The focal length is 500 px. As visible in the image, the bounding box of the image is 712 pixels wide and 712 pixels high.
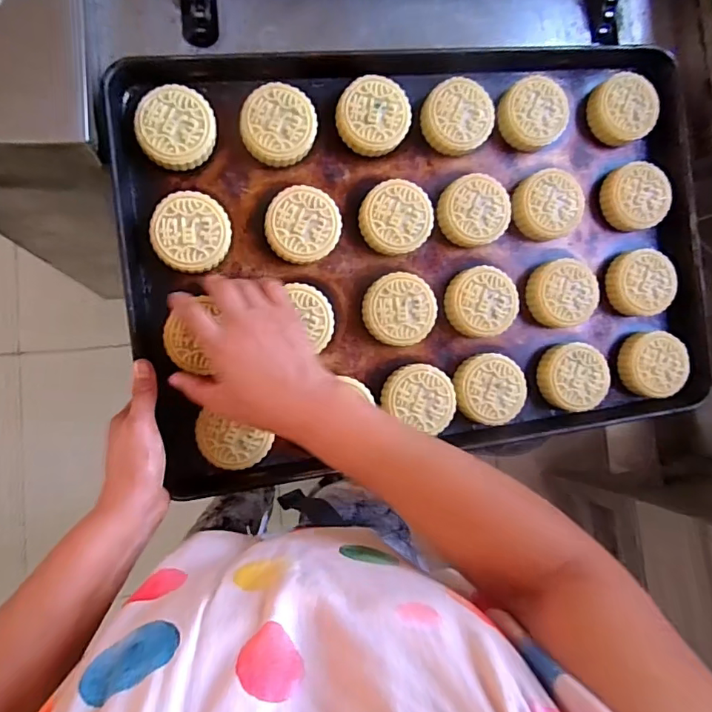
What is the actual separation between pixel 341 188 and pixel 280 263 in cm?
9.9

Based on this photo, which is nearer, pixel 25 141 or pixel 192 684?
pixel 192 684

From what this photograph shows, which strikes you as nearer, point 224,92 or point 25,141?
point 25,141

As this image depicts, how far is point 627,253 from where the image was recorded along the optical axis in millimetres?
563

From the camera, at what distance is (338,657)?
255 millimetres

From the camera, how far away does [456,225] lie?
1.672 ft

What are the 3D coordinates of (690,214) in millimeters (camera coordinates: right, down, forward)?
(360, -154, 562)

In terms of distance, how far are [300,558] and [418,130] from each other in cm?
41.8

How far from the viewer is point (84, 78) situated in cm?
40.8

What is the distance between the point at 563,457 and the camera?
1.556m

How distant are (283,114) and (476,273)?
24.4cm

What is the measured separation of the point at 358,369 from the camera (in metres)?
0.511

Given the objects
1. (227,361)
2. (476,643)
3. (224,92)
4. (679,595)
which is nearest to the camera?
(476,643)

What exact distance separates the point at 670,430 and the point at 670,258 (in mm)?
1006

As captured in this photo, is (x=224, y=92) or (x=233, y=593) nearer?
(x=233, y=593)

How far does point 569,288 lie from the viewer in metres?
0.539

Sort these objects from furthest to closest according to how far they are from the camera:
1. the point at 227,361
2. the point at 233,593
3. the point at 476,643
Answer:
the point at 227,361 > the point at 233,593 > the point at 476,643

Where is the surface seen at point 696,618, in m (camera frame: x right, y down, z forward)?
(0.636, 0.489, 1.012)

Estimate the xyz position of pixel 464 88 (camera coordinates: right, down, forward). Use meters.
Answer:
(0.109, -0.269, 0.501)

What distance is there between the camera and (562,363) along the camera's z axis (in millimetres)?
539

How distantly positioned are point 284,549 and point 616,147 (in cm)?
54.3

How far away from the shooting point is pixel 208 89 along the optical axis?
0.468 meters

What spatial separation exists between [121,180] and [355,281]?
238mm
